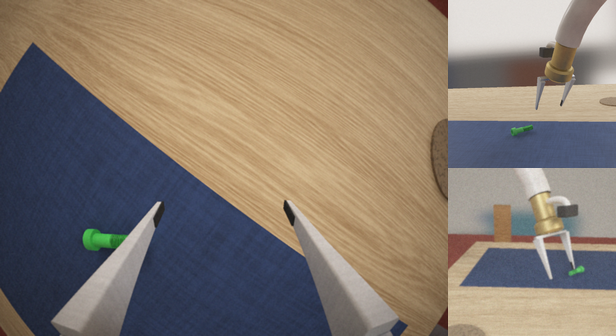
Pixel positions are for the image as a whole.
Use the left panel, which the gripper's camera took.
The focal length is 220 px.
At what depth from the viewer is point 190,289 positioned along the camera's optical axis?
0.160 meters

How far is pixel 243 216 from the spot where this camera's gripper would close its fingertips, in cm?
4.2

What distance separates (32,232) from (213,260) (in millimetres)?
206

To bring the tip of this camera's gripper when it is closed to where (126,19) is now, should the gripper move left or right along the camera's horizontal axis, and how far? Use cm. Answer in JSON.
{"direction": "left", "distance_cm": 11.1}

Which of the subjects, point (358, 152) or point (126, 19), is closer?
point (358, 152)

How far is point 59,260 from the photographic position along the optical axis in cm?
17.0

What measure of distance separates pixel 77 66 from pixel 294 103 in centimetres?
23.3

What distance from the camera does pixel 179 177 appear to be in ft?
0.563

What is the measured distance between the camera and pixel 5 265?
0.174 meters

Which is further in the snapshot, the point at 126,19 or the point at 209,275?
the point at 126,19

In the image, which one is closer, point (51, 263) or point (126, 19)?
point (51, 263)

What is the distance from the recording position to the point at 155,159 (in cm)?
17.5

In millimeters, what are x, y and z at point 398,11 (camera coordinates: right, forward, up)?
(237, 181, 211)

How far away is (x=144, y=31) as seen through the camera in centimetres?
19.3

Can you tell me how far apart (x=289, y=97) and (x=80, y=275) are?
0.254 metres

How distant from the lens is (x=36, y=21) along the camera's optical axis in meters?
0.221

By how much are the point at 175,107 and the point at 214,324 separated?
0.614 ft

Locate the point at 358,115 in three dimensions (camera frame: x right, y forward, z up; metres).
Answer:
(0.119, 0.169, 0.047)

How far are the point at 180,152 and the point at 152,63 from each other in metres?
0.093

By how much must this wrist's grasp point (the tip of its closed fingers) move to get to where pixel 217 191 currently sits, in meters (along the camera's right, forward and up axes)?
(-0.005, 0.040, 0.004)

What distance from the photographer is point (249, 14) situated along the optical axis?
0.616 feet

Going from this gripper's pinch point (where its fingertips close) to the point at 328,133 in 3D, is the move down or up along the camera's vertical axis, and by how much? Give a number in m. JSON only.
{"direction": "up", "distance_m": 0.050}

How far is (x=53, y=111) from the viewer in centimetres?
19.0

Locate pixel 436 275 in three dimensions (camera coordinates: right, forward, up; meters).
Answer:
(0.230, 0.142, -0.116)

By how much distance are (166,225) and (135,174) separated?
4.9 centimetres
